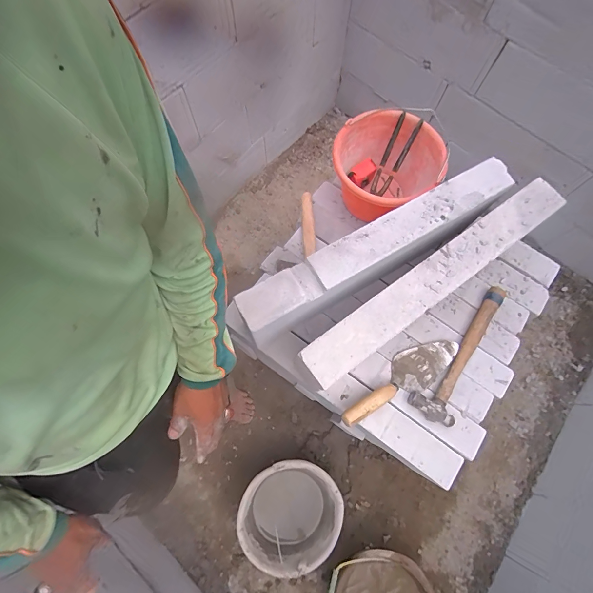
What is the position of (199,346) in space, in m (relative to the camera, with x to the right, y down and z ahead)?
(-0.139, 0.072, 0.481)

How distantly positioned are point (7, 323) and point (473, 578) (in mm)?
1419

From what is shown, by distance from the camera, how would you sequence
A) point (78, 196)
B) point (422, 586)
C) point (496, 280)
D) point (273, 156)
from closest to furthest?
point (78, 196) → point (496, 280) → point (422, 586) → point (273, 156)

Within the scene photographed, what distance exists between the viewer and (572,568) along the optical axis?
35.44 inches

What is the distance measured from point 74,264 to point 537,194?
759 millimetres

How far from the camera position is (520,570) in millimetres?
1005

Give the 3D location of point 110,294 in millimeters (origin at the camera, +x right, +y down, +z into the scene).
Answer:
(-142, -2, 256)

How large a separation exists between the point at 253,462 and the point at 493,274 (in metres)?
0.956

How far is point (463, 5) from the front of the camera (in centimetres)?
103.0

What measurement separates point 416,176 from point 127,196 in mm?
718

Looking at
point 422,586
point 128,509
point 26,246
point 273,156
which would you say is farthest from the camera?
point 273,156

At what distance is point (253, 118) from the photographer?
125.1cm

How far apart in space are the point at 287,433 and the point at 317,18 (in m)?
1.464

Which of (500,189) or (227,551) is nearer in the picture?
(500,189)

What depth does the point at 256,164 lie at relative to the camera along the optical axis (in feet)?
4.670

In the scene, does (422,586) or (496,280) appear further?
(422,586)

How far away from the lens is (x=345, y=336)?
0.552 metres

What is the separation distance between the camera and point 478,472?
119.5cm

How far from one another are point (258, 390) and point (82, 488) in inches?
29.58

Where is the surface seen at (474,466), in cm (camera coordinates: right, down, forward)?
(63.8, 61.2, 120.4)

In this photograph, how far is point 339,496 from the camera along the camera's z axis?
3.284 ft

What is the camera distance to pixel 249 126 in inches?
49.45

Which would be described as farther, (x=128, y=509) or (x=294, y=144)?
(x=294, y=144)
